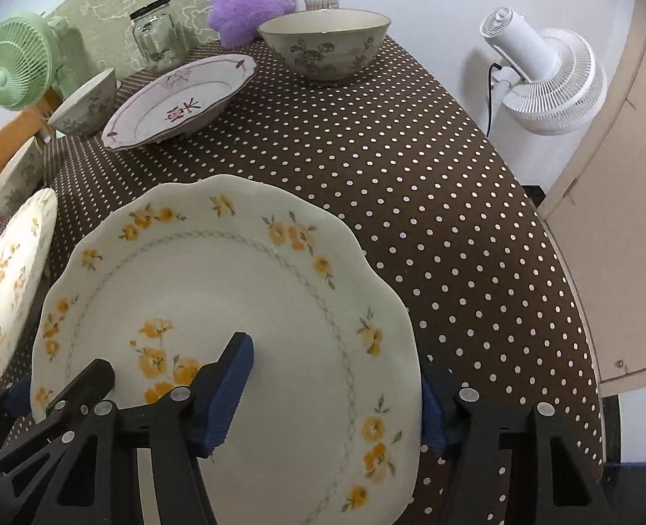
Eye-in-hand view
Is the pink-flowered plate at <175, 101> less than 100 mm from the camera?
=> no
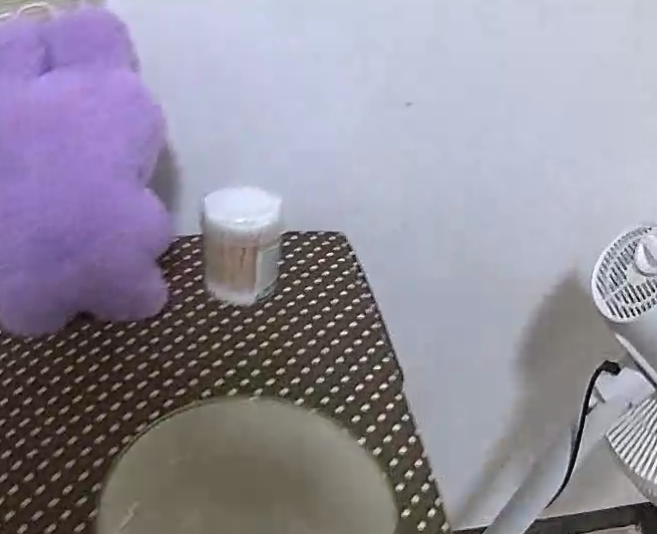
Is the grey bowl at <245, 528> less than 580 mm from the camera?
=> yes
